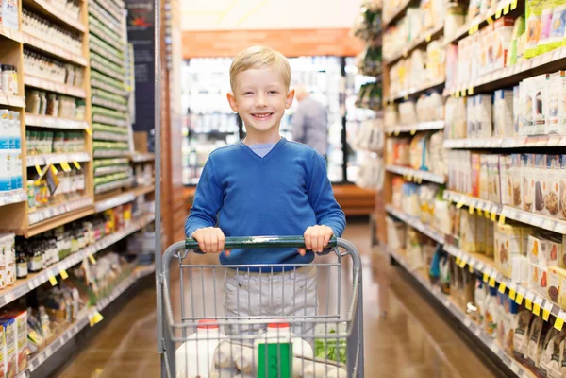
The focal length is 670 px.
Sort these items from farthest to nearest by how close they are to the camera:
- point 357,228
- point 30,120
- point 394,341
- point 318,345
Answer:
point 357,228 → point 394,341 → point 30,120 → point 318,345

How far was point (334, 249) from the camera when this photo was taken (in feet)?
6.62

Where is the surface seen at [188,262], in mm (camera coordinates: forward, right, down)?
(6777, -963, 743)

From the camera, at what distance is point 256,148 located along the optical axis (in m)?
2.20

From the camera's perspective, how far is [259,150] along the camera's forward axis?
7.19 feet

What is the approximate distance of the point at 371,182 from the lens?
7.48m

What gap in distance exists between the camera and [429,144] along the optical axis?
17.9 feet

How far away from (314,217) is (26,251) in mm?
1955

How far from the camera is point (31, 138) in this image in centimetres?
360

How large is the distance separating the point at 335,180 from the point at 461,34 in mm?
6996

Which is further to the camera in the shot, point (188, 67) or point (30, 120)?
point (188, 67)

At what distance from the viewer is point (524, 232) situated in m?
3.44

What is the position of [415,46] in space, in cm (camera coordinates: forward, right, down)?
(576, 114, -123)

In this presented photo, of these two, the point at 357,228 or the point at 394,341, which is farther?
the point at 357,228

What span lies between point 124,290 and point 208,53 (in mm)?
6647

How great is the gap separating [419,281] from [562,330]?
2.66 m

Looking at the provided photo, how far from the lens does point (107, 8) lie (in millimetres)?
5141

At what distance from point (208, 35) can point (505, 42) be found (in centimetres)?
819

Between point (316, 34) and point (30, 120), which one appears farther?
point (316, 34)

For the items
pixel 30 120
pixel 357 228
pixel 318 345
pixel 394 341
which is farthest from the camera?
pixel 357 228

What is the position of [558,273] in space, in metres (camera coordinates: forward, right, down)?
(2.84, 1.17, 0.36)

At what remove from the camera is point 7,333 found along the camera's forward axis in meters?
2.99

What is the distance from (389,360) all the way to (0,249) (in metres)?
2.21
